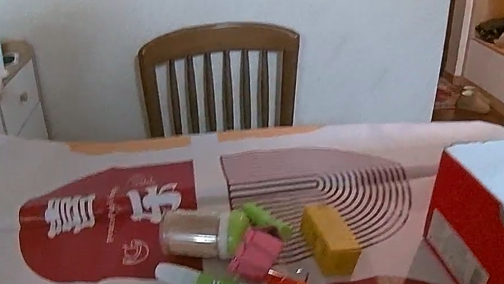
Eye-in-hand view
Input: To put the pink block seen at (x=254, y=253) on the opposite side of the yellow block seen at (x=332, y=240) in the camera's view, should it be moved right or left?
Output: right
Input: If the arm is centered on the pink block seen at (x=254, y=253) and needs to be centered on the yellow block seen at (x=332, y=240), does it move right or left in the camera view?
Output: right
